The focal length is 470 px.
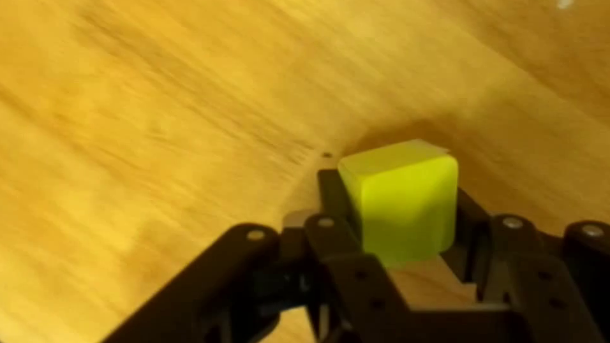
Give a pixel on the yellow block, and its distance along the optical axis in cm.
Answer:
(409, 210), 14.3 cm

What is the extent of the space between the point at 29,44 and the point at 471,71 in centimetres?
21.5

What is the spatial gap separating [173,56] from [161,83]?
1.5 cm

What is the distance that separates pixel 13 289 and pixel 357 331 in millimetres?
262

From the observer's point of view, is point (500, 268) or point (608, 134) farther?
point (608, 134)

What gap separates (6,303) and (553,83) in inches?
12.11

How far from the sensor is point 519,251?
0.359 feet

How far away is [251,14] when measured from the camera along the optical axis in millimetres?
209

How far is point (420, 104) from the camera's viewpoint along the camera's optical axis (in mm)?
200

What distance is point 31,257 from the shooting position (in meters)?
0.262

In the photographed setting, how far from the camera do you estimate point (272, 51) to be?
21.0 centimetres

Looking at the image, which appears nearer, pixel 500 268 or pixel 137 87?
pixel 500 268

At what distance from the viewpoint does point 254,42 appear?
0.211 metres

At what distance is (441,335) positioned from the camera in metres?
0.088

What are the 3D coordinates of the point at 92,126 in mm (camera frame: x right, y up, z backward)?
(-107, 23, -237)

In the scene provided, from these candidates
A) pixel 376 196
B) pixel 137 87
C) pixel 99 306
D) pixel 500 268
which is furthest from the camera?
pixel 99 306

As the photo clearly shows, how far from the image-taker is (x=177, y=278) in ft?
0.336

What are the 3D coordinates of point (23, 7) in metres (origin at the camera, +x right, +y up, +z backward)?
(-0.141, 0.082, -0.234)
